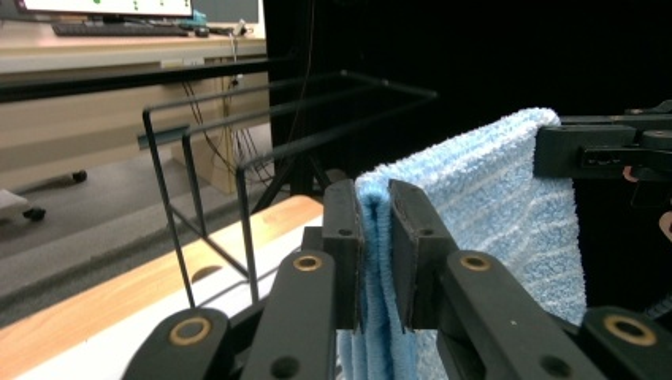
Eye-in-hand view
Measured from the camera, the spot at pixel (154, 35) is 1.3 meters away.
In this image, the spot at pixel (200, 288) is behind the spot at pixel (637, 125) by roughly 0.3 meters.
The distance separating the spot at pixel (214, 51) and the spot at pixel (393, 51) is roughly 0.7 meters.
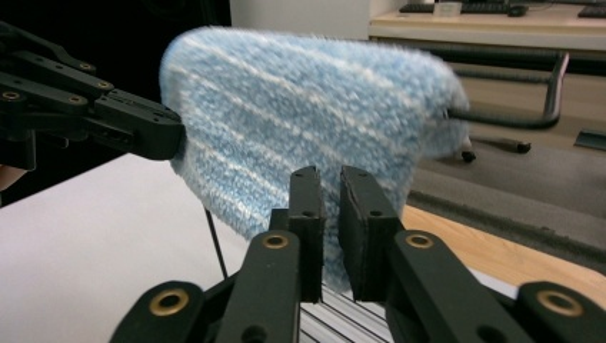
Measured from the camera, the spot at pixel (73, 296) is 0.4 meters away.
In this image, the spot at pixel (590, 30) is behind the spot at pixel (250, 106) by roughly 0.8 meters.
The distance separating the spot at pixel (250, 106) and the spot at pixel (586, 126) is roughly 1.4 meters.
